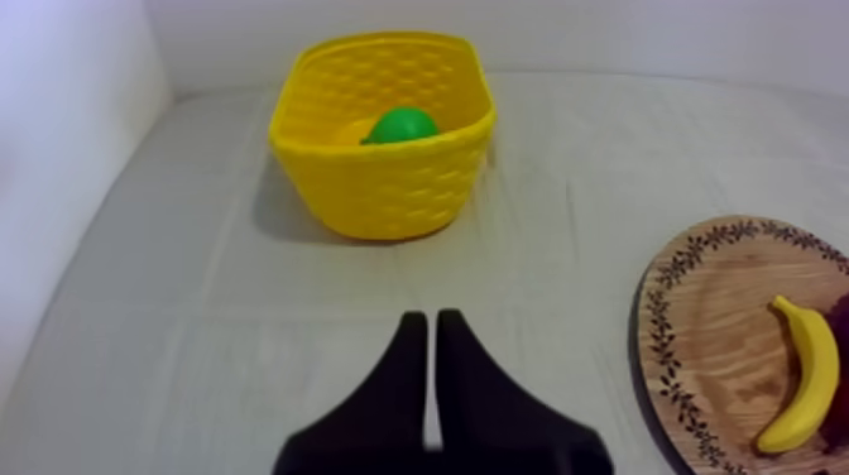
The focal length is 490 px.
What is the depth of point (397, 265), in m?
0.447
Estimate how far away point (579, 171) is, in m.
0.520
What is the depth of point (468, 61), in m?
0.483
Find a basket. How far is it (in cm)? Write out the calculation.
Pixel: (387, 190)
Edge pixels: (269, 135), (489, 135)
Apparent span = 489 - 269 = 220 px
Real span ≈ 18.2 cm
Depth = focal length · real span / apparent span = 490 · 18.2 / 220 = 40.5 cm
